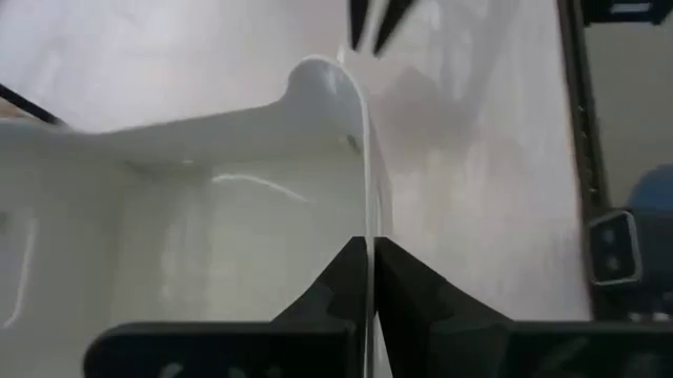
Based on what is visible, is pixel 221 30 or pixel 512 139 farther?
pixel 221 30

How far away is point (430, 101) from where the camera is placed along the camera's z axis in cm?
30.5

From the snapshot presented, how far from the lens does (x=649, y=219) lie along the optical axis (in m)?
0.199

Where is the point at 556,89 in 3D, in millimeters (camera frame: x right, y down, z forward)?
(189, -90, 294)

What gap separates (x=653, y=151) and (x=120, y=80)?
1.643ft

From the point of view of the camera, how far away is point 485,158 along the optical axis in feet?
0.920

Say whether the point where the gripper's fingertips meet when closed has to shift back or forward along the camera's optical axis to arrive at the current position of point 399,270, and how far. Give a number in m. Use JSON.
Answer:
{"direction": "back", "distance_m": 0.029}

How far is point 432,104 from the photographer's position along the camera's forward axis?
0.304 metres

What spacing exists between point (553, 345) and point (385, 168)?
255 millimetres

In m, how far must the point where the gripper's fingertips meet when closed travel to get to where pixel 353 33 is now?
0.184

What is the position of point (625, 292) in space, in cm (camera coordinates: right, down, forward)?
(17.4, 6.1, 20.5)

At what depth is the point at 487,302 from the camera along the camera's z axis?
0.799 feet

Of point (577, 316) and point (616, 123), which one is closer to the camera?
point (577, 316)

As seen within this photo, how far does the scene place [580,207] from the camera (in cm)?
25.7

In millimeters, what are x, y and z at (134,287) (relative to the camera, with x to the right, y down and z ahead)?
(-170, 79, 280)

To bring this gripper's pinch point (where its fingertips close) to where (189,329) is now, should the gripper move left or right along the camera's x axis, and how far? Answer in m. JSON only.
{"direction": "left", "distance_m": 0.026}

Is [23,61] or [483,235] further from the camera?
[23,61]

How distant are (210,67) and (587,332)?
38.1 cm

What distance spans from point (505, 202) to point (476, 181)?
27mm

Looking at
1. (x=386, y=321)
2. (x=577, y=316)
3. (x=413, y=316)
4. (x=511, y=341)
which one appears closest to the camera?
(x=511, y=341)

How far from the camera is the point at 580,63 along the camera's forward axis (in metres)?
0.301

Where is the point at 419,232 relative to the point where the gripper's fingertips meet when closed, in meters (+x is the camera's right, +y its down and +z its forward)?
(0.052, 0.012, 0.157)

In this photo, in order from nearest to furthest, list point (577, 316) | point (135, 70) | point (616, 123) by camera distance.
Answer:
point (577, 316) → point (616, 123) → point (135, 70)

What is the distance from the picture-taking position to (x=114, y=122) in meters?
0.343

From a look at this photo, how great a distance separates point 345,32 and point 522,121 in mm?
190

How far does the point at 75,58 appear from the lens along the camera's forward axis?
382 millimetres

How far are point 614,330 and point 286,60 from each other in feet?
1.146
